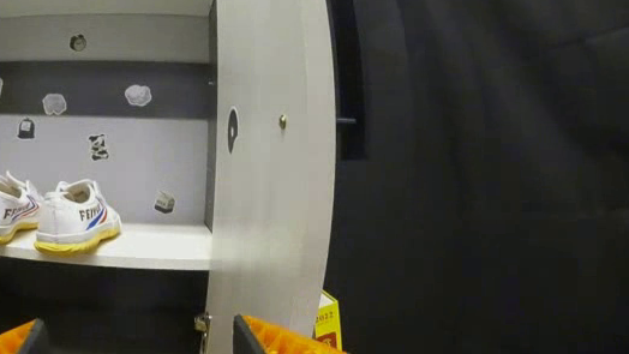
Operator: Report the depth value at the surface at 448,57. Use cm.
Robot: Its depth is about 97.9 cm.
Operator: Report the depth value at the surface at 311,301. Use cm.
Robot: Its depth is about 19.2 cm.
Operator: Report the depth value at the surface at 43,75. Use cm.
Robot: Its depth is about 56.9 cm.
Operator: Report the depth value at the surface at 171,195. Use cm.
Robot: Its depth is about 68.3 cm.
